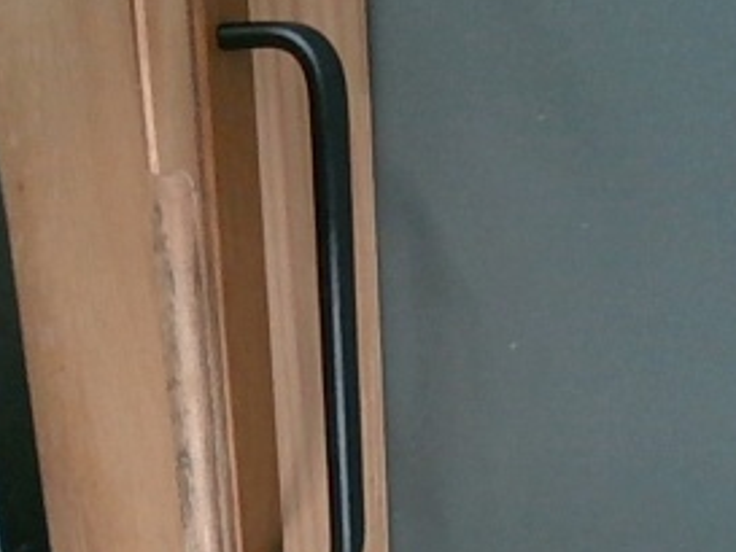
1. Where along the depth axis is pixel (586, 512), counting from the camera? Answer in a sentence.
The picture puts pixel (586, 512) at a depth of 419 millimetres.
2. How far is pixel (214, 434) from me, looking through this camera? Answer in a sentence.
The camera is separated from pixel (214, 434) by 289 millimetres.
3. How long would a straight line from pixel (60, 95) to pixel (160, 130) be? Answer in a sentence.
The 3D distance between pixel (60, 95) and pixel (160, 130) comes to 40 millimetres.
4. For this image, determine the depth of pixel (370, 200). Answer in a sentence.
The camera sees pixel (370, 200) at a depth of 413 millimetres.
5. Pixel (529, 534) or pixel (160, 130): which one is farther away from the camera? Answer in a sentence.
From the camera's viewpoint, the farther of pixel (529, 534) and pixel (160, 130) is pixel (529, 534).
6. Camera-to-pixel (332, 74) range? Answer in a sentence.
Pixel (332, 74) is at a depth of 275 millimetres.
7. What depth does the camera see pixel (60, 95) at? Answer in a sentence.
The camera is separated from pixel (60, 95) by 219 millimetres.
